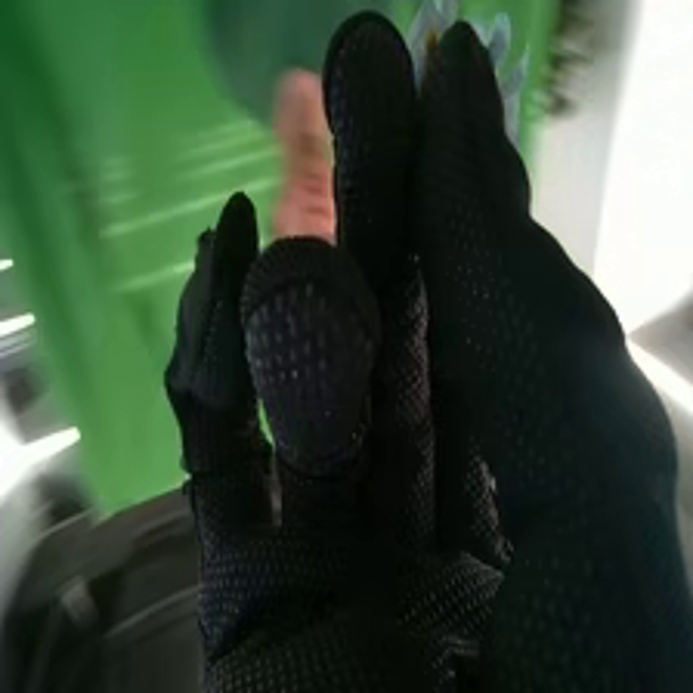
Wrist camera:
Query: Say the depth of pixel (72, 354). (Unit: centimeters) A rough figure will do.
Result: around 99 centimeters
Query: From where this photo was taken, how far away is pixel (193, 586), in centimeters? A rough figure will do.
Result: around 186 centimeters
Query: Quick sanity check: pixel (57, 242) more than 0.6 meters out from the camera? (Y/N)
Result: Y
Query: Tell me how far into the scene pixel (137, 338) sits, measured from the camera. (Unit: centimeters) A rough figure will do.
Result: around 105 centimeters
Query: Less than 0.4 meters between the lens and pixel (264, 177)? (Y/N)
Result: N
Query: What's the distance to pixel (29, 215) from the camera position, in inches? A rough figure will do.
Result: around 35 inches
